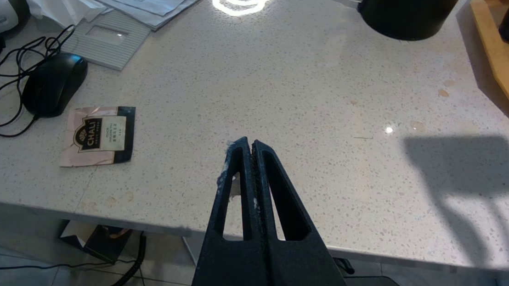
If the yellow tray at (486, 16) were slid sideways to the nearer side edge of the photo, which edge would it reach, left or right?
right
Should a person facing the camera turn right to look at the black mouse at (55, 78)?
yes
